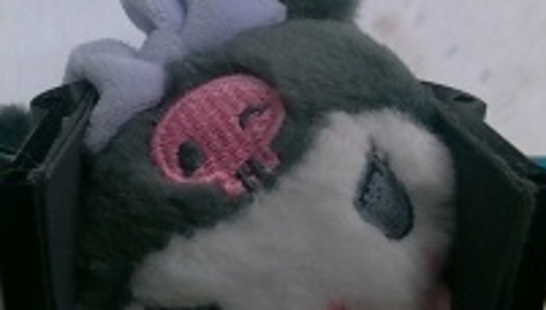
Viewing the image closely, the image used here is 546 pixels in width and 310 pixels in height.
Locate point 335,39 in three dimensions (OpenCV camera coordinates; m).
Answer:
(0.010, -0.018, 0.094)

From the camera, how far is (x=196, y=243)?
0.270 ft

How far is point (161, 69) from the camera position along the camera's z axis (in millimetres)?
94

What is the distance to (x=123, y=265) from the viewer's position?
8.4 centimetres

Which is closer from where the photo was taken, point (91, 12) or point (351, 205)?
point (351, 205)

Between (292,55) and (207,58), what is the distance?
13 mm

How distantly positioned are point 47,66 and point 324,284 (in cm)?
11.4

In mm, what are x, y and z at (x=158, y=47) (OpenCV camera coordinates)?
(-19, -18, 96)

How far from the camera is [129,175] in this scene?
0.09 metres

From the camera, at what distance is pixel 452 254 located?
0.09 metres

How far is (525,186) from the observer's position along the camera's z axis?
7.9cm

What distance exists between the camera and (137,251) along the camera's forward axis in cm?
8.3

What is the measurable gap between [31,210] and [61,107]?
0.080 ft

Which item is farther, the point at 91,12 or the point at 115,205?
the point at 91,12

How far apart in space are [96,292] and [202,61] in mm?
39

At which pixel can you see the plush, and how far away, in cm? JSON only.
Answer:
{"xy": [262, 232], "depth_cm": 8.3}

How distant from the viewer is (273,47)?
3.61 inches
